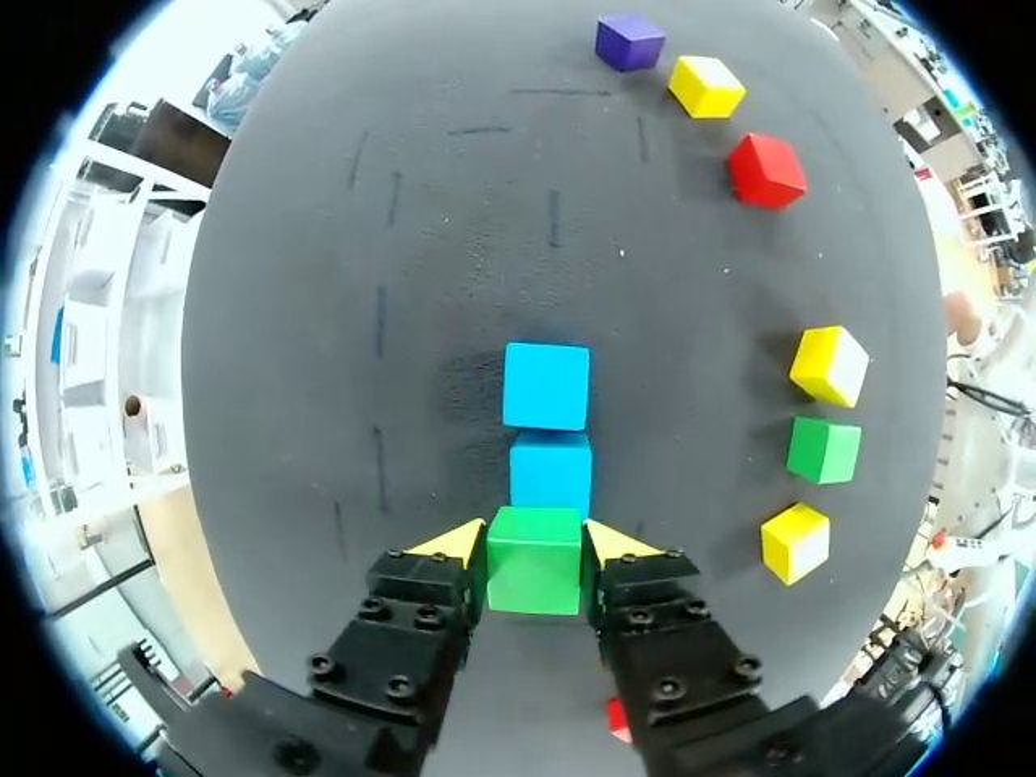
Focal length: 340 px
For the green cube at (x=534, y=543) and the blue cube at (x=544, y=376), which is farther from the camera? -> the blue cube
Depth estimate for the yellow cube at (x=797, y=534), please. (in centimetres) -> 12.3 cm
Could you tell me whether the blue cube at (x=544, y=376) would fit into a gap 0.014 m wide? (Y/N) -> N
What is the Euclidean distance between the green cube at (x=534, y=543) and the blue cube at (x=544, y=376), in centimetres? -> 5.7 cm
